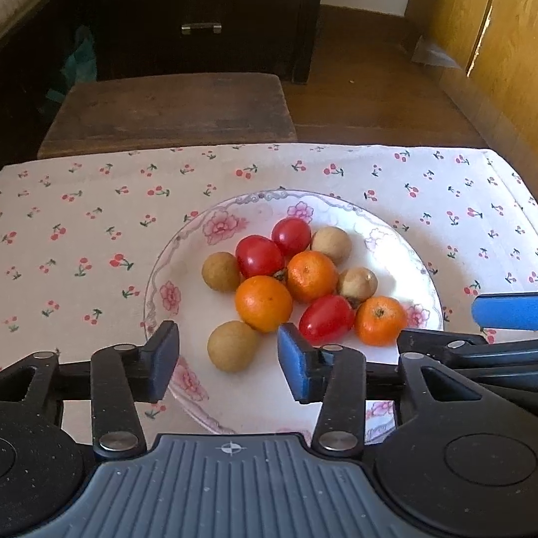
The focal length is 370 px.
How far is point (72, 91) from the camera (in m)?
0.432
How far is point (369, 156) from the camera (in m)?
0.344
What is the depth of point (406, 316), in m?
0.219
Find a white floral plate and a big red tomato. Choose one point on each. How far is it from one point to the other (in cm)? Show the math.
White floral plate: at (252, 401), depth ≈ 20.4 cm
Big red tomato: at (257, 255), depth ≈ 24.2 cm
Offset in the image plane ≈ 8.4 cm
Depth offset = 24.2 - 20.4 = 3.8 cm
Straight-line distance = √(offset in the image plane² + depth offset²) = √(8.4² + 3.8²) = 9.2 cm
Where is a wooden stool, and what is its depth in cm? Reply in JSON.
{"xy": [152, 112], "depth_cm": 39.7}
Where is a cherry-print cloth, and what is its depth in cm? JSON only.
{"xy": [53, 260], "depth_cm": 27.2}
